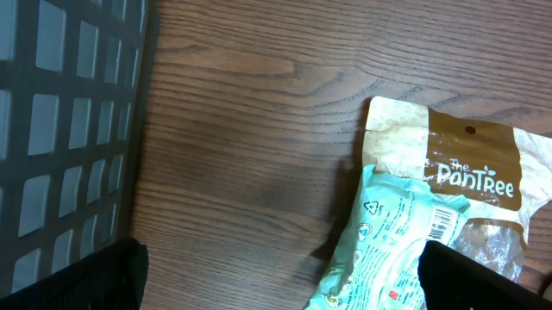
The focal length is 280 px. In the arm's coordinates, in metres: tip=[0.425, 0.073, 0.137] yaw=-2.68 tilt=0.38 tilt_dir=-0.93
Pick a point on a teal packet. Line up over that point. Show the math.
Teal packet: at (401, 216)
Going straight down, the gripper lands at: (287, 181)
Offset right in the picture ≈ 0.075 m
Offset up in the picture ≈ -0.011 m
Picture right, in the arm's axes = (cos(yaw), sin(yaw)) = (cos(-2.68), sin(-2.68)) = (-0.895, -0.445)
Picture up, in the arm's axes = (-sin(yaw), cos(yaw)) = (0.445, -0.895)
Move = offset right × picture right + offset up × picture up = 0.075 × (-0.895, -0.445) + (-0.011) × (0.445, -0.895) = (-0.072, -0.024) m
Goal = tip + move = (0.425, 0.073) + (-0.072, -0.024) = (0.353, 0.049) m
Length of the move = √((-0.072)² + (-0.024)²) = 0.076 m
Lined up already (within 0.02 m)? 0.076 ≥ 0.02, so no
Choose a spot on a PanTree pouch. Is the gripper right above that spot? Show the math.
PanTree pouch: at (479, 159)
Going straight down, the gripper lands at: (287, 181)
Offset right in the picture ≈ 0.136 m
Offset up in the picture ≈ 0.024 m
Picture right, in the arm's axes = (cos(yaw), sin(yaw)) = (cos(-2.68), sin(-2.68)) = (-0.895, -0.445)
Picture up, in the arm's axes = (-sin(yaw), cos(yaw)) = (0.445, -0.895)
Move = offset right × picture right + offset up × picture up = 0.136 × (-0.895, -0.445) + 0.024 × (0.445, -0.895) = (-0.111, -0.082) m
Goal = tip + move = (0.425, 0.073) + (-0.111, -0.082) = (0.314, -0.009) m
Length of the move = √((-0.111)² + (-0.082)²) = 0.138 m
Lined up (within 0.02 m)? 0.138 ≥ 0.02, so no
